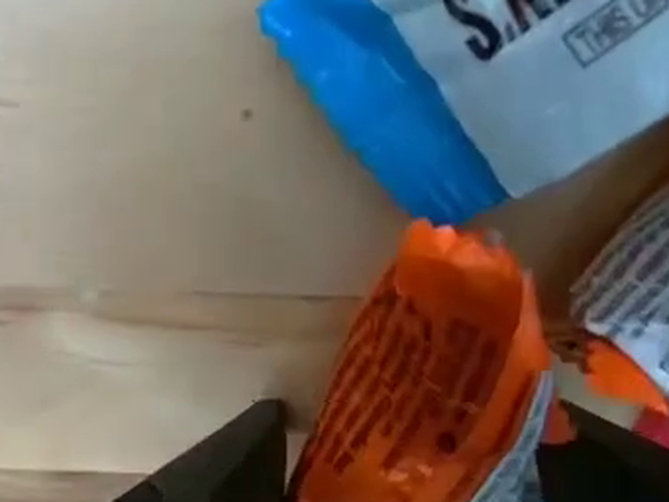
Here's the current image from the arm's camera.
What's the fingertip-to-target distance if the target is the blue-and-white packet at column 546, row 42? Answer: 6.7cm.
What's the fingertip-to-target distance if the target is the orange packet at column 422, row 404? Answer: 2.9cm.
